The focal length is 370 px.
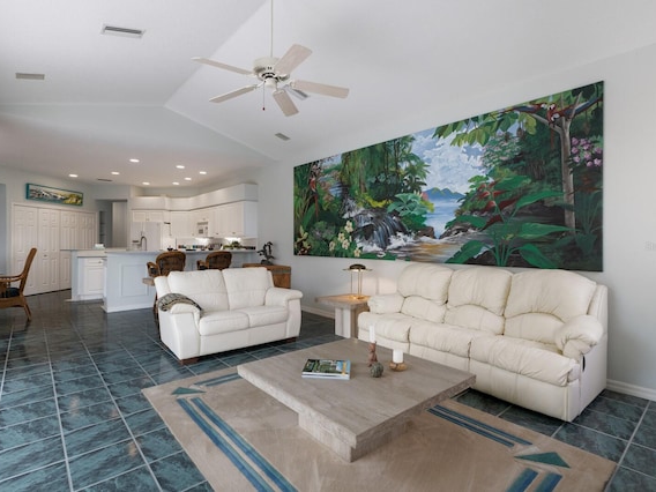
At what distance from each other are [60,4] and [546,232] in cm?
470

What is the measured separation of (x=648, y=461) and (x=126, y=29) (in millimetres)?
5177

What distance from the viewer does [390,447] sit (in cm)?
227

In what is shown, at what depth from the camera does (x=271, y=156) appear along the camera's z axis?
715 cm

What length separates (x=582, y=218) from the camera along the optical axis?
134 inches

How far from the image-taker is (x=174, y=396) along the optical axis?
9.62 ft

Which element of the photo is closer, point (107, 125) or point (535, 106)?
point (535, 106)

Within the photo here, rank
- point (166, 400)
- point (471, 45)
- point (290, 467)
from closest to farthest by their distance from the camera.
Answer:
point (290, 467) < point (166, 400) < point (471, 45)

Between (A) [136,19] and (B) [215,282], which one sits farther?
(B) [215,282]

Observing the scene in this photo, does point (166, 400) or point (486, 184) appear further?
point (486, 184)

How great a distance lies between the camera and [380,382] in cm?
230

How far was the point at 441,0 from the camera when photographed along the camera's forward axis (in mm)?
3075

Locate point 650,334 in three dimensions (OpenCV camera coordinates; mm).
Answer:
(2644, 725, 3076)

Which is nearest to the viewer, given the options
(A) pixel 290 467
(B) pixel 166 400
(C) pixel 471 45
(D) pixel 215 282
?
(A) pixel 290 467

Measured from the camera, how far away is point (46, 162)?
298 inches

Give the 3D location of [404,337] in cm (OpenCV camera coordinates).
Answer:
(75, 90, 363)

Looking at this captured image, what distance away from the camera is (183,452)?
2176mm

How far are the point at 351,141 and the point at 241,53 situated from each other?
2.11m

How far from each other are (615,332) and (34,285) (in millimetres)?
10772

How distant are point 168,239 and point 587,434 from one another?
32.4 ft

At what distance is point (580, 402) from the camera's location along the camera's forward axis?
8.79 ft

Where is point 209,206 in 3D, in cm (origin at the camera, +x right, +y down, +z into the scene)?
(-300, -101, 923)

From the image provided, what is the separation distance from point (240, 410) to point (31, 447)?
4.15 feet
